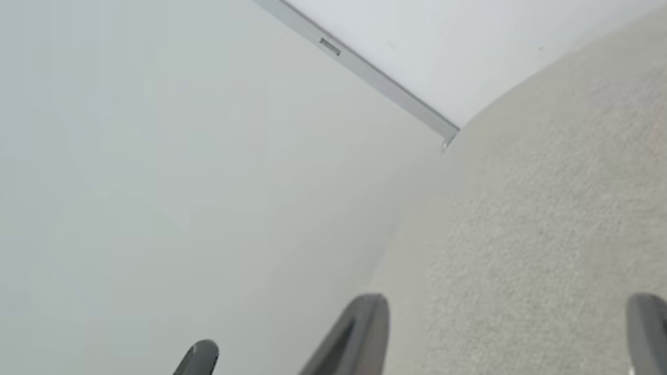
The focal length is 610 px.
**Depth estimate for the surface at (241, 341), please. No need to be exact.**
108 centimeters

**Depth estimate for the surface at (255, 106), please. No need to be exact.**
111 centimeters

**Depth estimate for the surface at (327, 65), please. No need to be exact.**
113 centimeters

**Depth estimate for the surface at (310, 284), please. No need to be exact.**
110 centimeters

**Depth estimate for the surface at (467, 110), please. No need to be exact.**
111 centimeters

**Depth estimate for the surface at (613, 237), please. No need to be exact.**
28 centimeters

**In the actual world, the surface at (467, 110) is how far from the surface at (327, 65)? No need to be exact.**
25 centimeters

